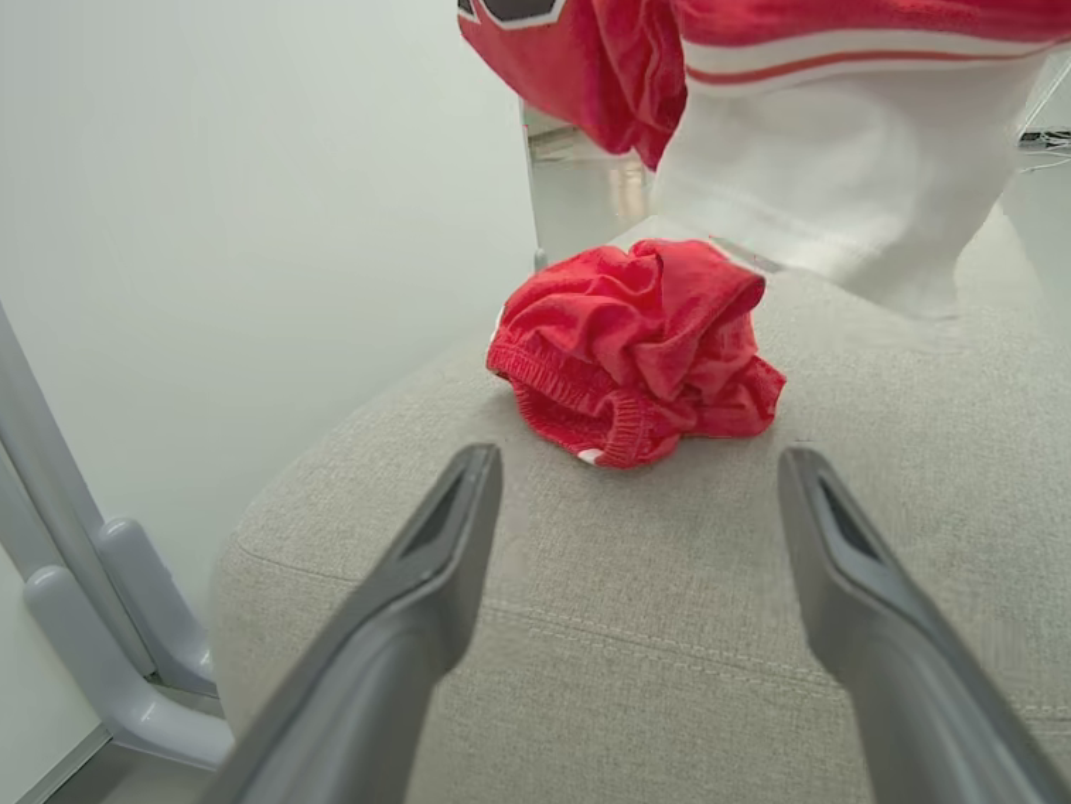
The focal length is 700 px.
The physical width of the plain red shirt comes out to 15 cm.
The seat is at a depth of 30 cm.
Looking through the camera, the cushion is about 34 cm away.
